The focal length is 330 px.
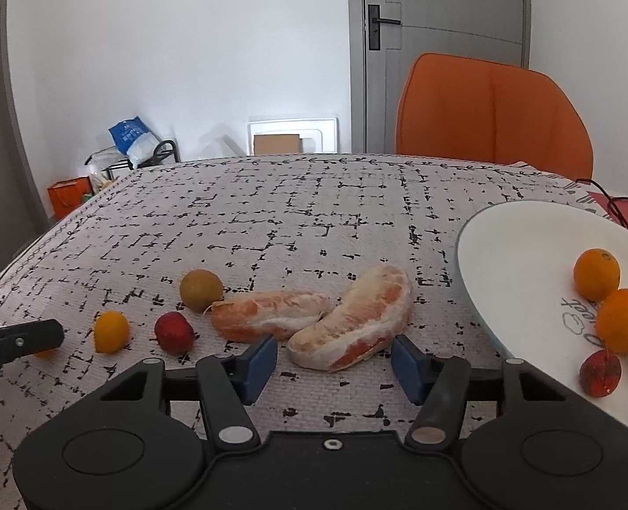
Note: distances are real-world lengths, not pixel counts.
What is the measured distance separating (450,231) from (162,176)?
1.264ft

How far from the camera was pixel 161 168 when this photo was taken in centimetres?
46.5

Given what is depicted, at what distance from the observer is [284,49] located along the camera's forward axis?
1.36m

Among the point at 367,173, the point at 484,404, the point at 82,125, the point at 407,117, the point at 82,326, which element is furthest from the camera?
the point at 82,125

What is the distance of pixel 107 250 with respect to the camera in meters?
0.27

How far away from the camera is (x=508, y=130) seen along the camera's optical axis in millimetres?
588

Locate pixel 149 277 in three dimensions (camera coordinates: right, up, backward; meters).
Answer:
(-0.123, -0.016, -0.223)

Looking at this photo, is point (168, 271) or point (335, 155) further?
point (335, 155)

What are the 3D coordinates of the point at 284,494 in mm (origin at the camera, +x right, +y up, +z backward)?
(-5, -38, -42)

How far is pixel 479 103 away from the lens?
57.5cm

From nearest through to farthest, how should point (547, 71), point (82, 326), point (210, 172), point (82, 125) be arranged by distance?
point (82, 326)
point (210, 172)
point (547, 71)
point (82, 125)

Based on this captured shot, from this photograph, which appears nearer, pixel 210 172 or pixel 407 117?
pixel 210 172

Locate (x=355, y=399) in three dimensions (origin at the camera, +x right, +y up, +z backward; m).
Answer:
(0.019, -0.068, -0.143)

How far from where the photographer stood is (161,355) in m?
0.17

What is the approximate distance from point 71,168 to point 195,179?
90.44 inches

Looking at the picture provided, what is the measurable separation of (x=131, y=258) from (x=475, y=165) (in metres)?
0.41

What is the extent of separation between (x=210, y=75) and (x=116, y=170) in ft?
2.58

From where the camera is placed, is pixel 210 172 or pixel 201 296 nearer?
pixel 201 296

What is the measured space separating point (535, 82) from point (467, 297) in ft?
2.35

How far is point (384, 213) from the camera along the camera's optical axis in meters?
0.28

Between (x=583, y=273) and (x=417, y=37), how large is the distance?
1.50 m

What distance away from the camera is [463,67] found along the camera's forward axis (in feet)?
1.85

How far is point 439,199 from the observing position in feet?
0.97
